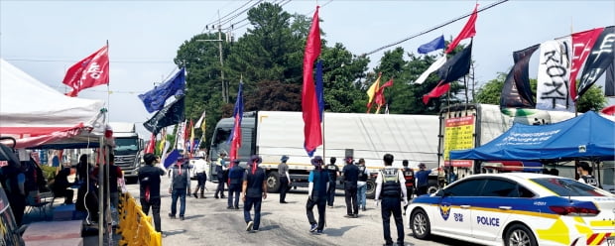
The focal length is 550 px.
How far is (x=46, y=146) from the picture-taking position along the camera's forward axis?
1308 centimetres

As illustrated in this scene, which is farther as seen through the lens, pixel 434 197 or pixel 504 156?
pixel 504 156

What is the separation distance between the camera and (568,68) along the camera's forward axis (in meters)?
15.0

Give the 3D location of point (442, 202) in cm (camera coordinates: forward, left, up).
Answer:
(1105, -271, -160)

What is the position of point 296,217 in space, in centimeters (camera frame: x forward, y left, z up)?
(1552, 32, -267)

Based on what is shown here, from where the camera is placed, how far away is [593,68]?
14.0 meters

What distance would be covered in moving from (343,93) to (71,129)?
4527 cm

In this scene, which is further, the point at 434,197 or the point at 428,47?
the point at 428,47

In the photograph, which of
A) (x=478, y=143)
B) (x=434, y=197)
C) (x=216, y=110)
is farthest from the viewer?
(x=216, y=110)

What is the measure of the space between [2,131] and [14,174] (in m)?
6.71

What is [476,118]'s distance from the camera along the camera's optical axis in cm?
1977

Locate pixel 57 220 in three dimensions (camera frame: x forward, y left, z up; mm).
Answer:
(9938, 4513, -1761)

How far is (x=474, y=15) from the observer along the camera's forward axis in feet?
65.3

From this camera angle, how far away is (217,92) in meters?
75.2

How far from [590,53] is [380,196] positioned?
7.49 meters

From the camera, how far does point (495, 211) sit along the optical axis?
9703 mm

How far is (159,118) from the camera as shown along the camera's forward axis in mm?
17484

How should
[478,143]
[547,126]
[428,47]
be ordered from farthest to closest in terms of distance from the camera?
1. [428,47]
2. [478,143]
3. [547,126]

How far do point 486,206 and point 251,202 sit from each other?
535 centimetres

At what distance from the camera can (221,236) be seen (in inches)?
477

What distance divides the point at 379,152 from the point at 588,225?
53.0ft

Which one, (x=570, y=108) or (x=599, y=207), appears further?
(x=570, y=108)

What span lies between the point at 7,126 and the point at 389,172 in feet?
22.5
